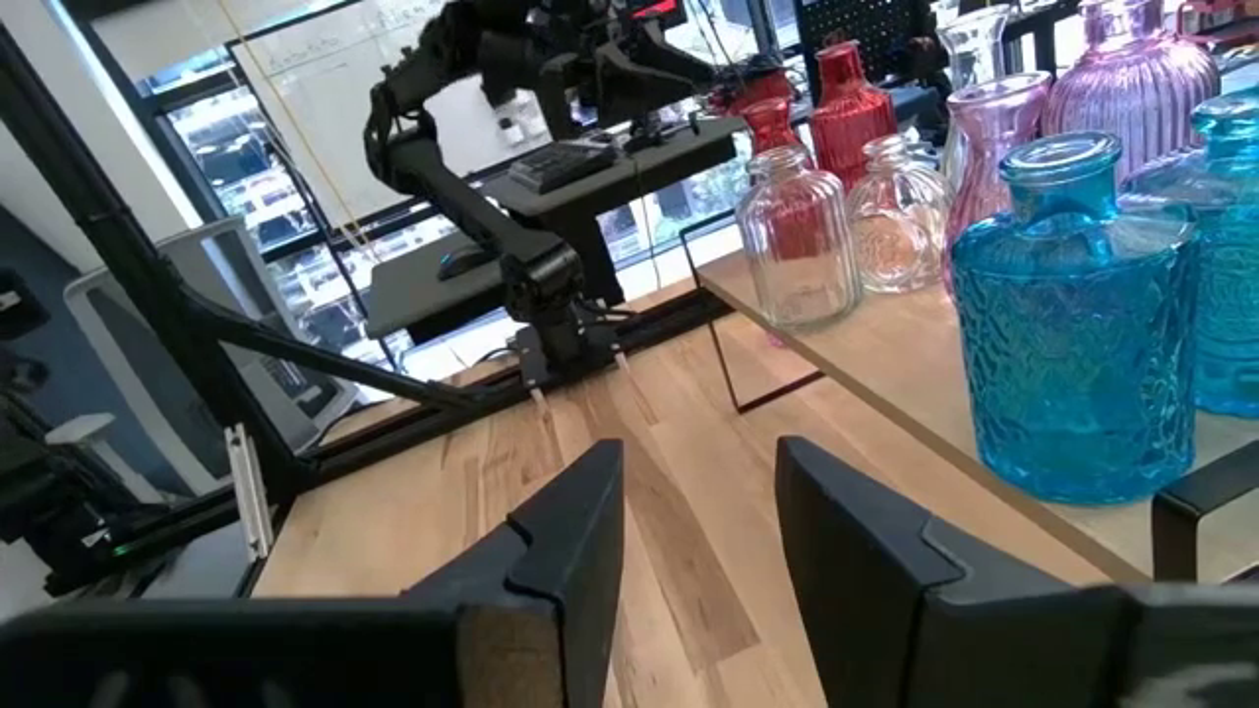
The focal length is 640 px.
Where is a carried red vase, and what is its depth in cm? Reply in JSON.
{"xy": [854, 118], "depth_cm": 44.1}
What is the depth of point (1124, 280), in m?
0.171
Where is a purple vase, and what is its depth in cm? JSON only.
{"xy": [1143, 75], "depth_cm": 25.5}
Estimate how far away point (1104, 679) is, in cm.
4.0
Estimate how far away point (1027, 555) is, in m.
0.360
